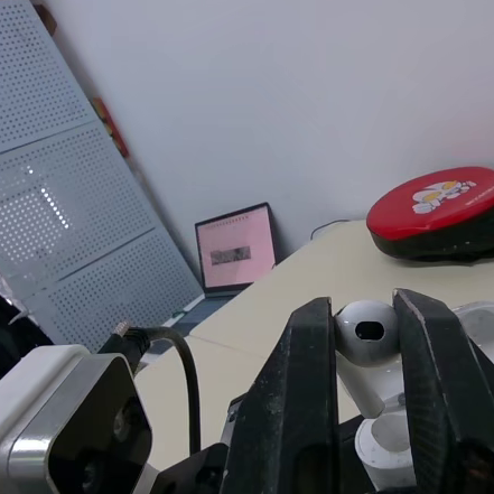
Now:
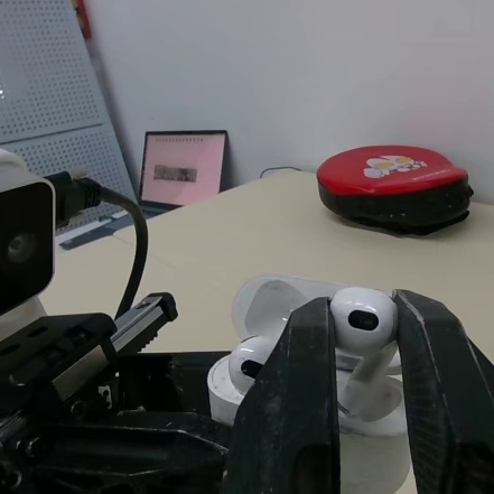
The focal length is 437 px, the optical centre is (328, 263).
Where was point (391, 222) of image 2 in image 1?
[456, 252]
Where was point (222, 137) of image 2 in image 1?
[264, 209]
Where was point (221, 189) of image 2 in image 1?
[276, 261]
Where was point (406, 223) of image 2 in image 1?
[472, 250]
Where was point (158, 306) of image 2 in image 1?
hidden
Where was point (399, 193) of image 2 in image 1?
[457, 221]
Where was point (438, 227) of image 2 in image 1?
out of view
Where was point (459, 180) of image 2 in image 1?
out of view
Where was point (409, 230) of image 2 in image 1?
[478, 255]
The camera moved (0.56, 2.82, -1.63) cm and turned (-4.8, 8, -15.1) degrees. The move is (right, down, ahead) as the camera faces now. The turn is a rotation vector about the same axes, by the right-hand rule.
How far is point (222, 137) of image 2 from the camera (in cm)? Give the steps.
In image 1: (264, 209)
Lens distortion: small
Corrected for the turn = (264, 209) rotated by (4.8, -8, 15.1) degrees = (221, 146)
Shift in y = 146 - 137 = 9 px, too small to triangulate
Depth by eye ≈ 107.6 cm
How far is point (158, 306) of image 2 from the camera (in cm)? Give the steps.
In image 1: hidden, so can't triangulate
Depth by eye ≈ 18.5 cm
